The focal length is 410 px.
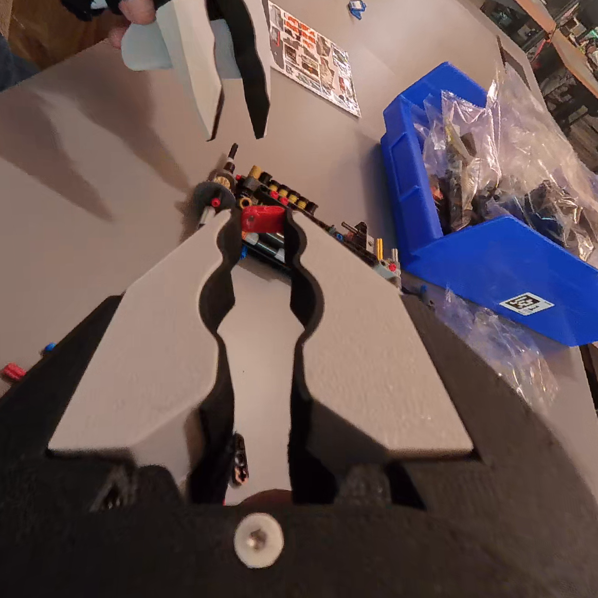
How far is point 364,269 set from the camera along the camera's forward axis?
0.105 m

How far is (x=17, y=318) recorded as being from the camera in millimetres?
180

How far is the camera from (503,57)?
49.02 inches

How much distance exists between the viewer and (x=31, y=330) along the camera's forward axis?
0.596 ft

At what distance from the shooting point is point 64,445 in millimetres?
63

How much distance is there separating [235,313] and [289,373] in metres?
0.049

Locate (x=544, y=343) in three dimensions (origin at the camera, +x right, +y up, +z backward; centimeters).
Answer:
(25.9, -4.2, -48.0)

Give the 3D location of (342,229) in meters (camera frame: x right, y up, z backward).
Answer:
(0.035, 0.062, -0.354)

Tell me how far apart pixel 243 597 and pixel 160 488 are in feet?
0.059

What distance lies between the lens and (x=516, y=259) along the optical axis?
352 mm

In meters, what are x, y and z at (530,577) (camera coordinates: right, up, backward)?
(0.025, -0.030, -0.053)

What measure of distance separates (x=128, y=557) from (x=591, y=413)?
52.5 centimetres

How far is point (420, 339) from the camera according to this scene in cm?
8.7

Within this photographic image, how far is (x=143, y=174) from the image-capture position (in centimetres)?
25.5

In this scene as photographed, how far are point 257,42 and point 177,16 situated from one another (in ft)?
0.209

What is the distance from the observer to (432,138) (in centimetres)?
41.2
